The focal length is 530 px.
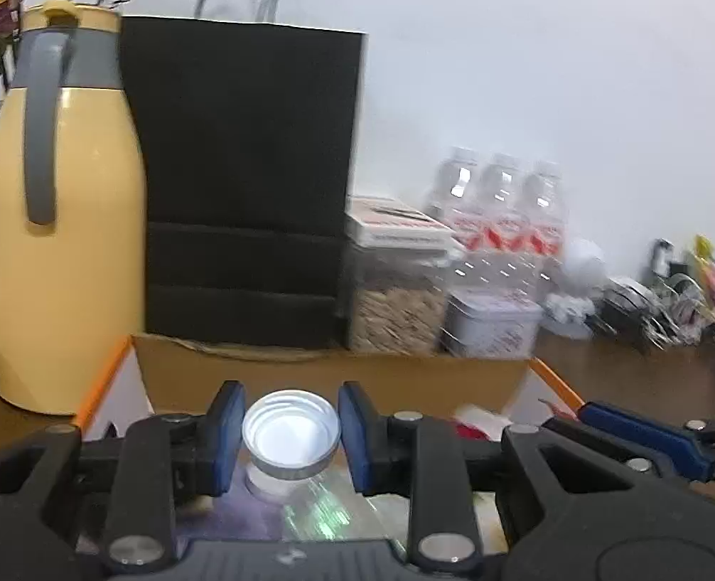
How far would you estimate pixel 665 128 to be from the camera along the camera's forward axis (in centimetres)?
72.4

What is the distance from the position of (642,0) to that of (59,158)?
2.675 feet

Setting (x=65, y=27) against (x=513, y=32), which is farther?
(x=513, y=32)

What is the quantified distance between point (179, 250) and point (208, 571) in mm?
470

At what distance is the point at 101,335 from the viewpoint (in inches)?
14.25

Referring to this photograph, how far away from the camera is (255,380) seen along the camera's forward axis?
390 millimetres

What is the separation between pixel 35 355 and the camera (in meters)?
0.339

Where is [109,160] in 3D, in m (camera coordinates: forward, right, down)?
(0.338, -0.174, -0.092)

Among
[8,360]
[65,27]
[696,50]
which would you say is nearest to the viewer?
[65,27]

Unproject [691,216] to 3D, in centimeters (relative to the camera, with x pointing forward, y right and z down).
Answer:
(78.9, 58.8, -11.9)

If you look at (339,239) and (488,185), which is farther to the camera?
(488,185)

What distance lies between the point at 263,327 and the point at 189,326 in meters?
0.075

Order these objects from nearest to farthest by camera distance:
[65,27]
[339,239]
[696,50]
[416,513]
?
[416,513]
[65,27]
[339,239]
[696,50]

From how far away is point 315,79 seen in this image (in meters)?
0.469

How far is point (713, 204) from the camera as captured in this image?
2.613ft

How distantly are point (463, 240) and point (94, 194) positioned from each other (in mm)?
432

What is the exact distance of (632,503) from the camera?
0.224ft

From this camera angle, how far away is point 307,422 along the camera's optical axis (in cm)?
13.4

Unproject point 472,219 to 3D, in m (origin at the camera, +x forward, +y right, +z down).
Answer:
(0.631, 0.140, -0.085)

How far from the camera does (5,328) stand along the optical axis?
0.334 meters

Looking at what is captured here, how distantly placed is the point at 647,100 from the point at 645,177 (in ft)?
0.395

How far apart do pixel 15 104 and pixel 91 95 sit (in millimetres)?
57
